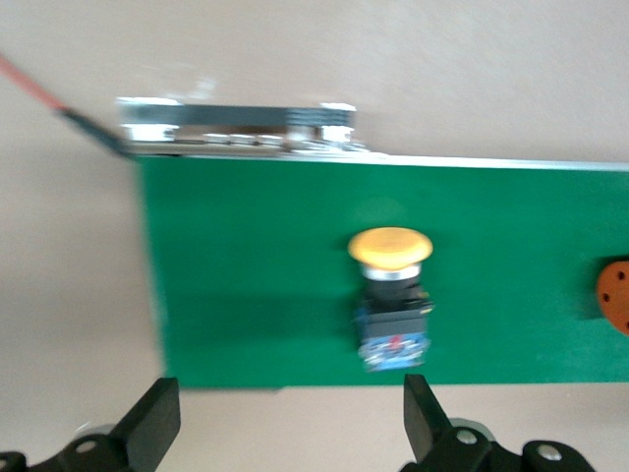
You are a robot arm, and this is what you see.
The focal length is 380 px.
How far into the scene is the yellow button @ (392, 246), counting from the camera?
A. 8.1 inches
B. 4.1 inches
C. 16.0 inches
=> A
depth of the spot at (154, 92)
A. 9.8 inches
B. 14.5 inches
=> A
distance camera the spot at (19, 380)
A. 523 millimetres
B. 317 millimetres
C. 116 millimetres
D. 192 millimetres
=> B
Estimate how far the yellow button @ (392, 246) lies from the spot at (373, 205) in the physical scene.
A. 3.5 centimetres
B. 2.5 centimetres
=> B
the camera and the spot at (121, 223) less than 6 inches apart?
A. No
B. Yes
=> A
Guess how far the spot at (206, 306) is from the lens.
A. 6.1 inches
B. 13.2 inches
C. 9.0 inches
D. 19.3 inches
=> C
